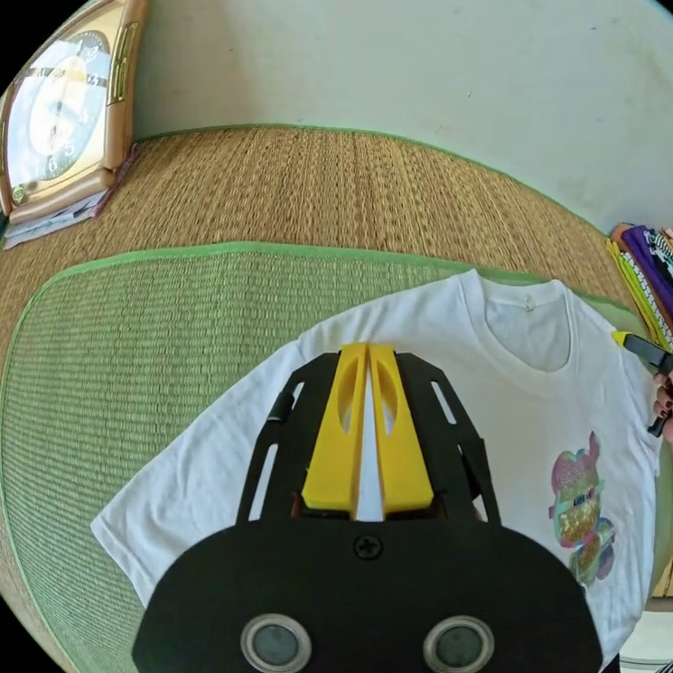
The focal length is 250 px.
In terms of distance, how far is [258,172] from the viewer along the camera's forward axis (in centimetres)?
25.4

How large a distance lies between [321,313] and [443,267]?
0.129m

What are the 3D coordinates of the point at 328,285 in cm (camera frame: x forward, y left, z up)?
(20.3, 0.7, 4.1)

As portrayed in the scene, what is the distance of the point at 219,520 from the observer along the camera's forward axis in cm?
12.7

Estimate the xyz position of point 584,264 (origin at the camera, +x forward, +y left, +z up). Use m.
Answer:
(0.312, -0.441, 0.145)

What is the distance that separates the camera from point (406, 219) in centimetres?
25.2

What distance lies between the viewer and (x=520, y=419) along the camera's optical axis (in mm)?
175

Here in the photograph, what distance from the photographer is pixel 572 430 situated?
0.175 meters

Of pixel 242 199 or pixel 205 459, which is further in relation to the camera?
pixel 242 199

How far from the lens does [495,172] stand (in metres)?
0.351

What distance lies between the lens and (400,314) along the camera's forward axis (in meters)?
0.194

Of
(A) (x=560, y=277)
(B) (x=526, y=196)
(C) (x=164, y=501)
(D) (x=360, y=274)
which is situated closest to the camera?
(C) (x=164, y=501)

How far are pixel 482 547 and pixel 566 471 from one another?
23.8cm

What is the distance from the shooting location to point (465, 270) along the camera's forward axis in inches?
9.21

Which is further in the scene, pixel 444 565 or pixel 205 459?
pixel 205 459

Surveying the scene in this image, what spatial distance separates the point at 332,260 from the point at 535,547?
218mm

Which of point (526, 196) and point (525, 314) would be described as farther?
point (526, 196)

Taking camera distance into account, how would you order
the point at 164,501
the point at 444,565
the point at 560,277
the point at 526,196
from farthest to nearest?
the point at 526,196
the point at 560,277
the point at 164,501
the point at 444,565

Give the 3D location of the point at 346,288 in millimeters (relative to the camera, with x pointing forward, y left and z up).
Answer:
(204, -8, 38)

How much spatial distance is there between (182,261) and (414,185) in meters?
0.273

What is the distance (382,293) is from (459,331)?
7.3 cm

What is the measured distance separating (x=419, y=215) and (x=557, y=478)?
31.0cm

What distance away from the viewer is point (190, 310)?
18.2 centimetres
